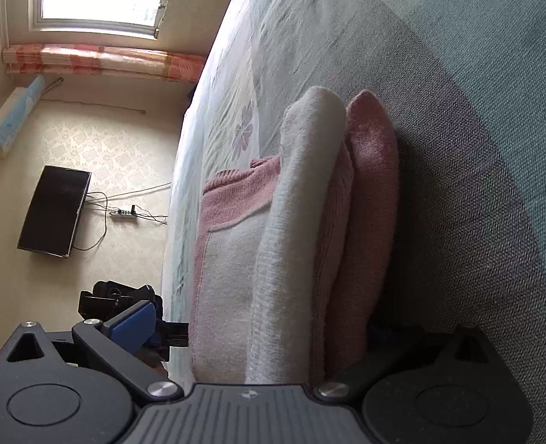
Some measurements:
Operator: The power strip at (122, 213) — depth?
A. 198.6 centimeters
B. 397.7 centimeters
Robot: A
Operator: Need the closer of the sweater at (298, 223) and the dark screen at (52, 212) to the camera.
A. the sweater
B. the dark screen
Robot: A
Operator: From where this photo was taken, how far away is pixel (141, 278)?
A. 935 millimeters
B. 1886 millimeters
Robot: B
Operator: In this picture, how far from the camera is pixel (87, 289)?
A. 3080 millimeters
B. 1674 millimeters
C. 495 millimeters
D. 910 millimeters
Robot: B
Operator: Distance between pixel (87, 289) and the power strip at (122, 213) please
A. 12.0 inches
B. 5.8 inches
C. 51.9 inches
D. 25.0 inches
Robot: D
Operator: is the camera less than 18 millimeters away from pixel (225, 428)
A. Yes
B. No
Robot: B
